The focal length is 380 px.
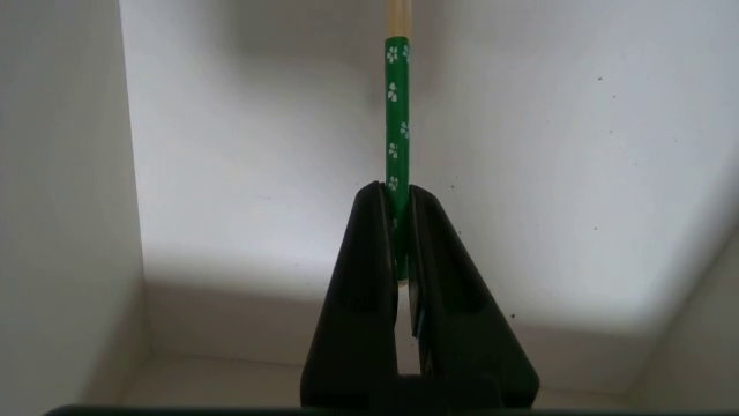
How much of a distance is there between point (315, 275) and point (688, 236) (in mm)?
208

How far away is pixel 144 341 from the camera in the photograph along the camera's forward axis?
0.227m

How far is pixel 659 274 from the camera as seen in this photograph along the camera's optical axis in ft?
0.712

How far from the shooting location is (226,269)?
21.5cm

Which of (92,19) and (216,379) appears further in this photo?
(216,379)

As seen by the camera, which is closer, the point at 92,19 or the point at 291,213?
the point at 92,19

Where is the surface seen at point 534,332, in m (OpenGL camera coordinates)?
(0.104, -0.078, -0.236)

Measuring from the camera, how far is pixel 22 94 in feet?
0.414

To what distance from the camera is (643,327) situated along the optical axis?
0.767 feet

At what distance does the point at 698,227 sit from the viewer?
20.5 centimetres

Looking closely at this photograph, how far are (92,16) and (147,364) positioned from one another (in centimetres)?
18.8

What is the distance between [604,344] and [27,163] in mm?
310

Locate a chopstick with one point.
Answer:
(394, 94)

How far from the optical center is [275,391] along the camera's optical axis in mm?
227

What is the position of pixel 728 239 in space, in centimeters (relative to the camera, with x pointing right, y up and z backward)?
(19.6, -1.7, -20.4)

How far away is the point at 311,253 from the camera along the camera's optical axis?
0.209 meters

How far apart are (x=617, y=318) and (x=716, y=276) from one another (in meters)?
0.055
